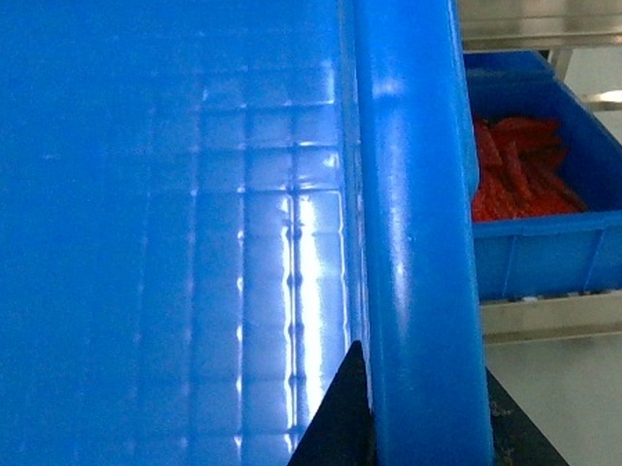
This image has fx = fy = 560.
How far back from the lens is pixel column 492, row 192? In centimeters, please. Approximately 101.2 centimeters
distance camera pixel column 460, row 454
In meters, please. Approximately 0.071 meters
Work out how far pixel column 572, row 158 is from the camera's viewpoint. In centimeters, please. Approximately 105.0 centimeters
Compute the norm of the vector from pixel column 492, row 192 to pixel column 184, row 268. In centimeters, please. Approximately 86.9 centimeters
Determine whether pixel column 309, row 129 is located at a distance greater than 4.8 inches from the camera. Yep
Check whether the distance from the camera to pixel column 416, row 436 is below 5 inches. Yep
